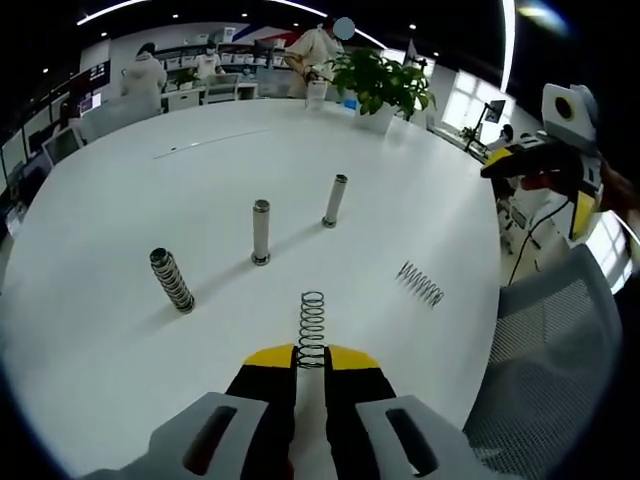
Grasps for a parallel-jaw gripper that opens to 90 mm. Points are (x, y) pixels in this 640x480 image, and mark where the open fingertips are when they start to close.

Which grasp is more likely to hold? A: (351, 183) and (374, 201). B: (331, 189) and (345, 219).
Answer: B

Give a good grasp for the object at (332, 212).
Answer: [[326, 197], [344, 208]]

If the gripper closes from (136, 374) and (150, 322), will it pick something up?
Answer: No

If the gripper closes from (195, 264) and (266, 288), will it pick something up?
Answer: No

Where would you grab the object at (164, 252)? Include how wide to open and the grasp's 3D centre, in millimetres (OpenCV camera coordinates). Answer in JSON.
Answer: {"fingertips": [[152, 298], [196, 270]], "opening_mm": 38, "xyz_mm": [-93, 23, 117]}

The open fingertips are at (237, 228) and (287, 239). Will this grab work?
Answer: Yes

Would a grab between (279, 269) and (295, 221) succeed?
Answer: No

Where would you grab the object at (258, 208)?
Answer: [[245, 257], [274, 218]]

